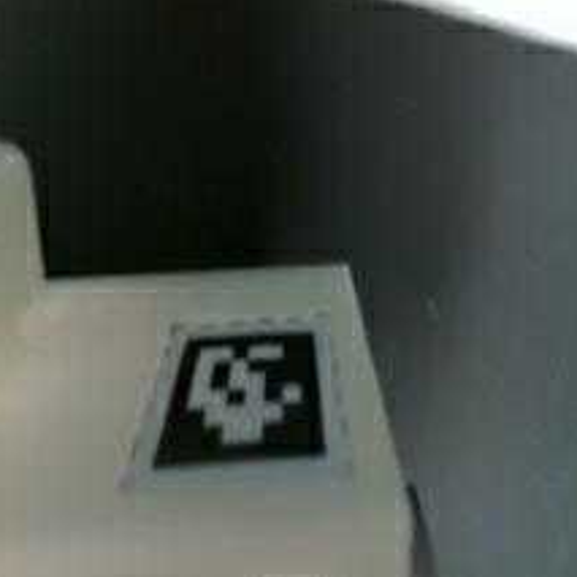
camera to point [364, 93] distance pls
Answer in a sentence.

The distance between the lens and point [364, 93] is 3.9in.

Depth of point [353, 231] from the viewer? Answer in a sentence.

Point [353, 231] has a depth from the camera of 4.1in.

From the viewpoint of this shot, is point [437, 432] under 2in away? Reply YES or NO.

NO

